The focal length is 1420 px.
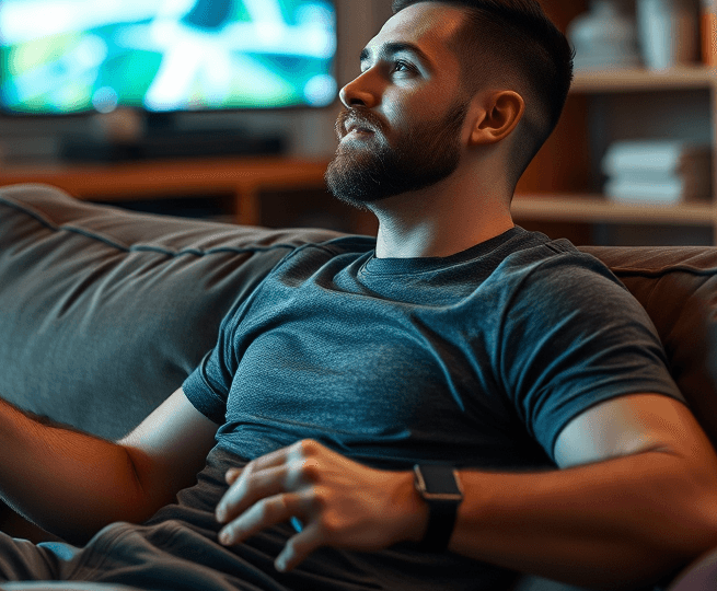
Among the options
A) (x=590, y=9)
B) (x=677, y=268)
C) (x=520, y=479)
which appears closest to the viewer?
(x=520, y=479)

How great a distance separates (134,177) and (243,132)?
55 centimetres

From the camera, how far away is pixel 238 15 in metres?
4.18

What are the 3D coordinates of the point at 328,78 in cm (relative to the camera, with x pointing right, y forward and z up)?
(-9, 430, 66)

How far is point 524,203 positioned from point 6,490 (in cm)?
257

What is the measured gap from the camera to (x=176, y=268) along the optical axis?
1814 mm

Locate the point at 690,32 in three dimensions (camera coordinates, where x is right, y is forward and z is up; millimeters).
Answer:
(833, 3636, 663)

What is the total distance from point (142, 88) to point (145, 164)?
23cm

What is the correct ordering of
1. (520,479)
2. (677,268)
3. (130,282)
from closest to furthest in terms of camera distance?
(520,479)
(677,268)
(130,282)

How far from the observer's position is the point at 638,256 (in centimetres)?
151

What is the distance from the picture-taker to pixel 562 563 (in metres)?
1.17

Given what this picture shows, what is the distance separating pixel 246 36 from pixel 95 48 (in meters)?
0.45

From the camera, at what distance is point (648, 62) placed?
373cm

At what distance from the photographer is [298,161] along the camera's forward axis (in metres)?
4.31

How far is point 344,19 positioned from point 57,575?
10.5ft

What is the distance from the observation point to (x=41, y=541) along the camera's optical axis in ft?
5.88

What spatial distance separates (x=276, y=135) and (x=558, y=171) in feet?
3.01

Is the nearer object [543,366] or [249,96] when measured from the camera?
[543,366]

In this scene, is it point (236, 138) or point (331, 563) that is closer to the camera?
point (331, 563)

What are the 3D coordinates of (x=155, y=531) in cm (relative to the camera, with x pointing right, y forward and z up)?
(-20, 140, -24)

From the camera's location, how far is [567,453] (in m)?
1.23

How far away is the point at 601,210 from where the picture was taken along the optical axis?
12.2ft

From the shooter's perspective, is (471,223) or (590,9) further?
(590,9)
